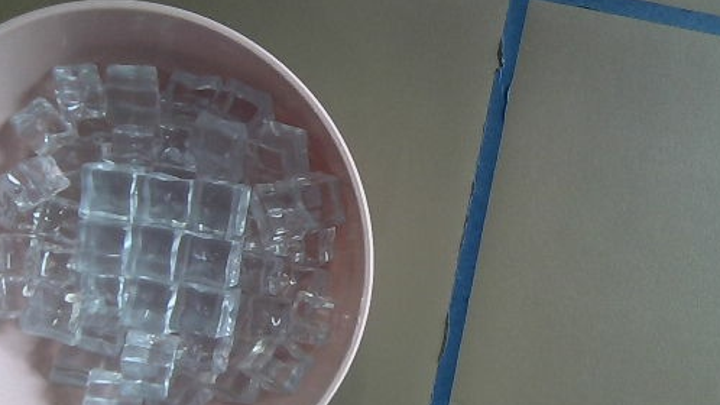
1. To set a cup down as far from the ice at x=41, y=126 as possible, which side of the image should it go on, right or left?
Right.
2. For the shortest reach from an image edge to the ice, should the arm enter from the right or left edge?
Left.
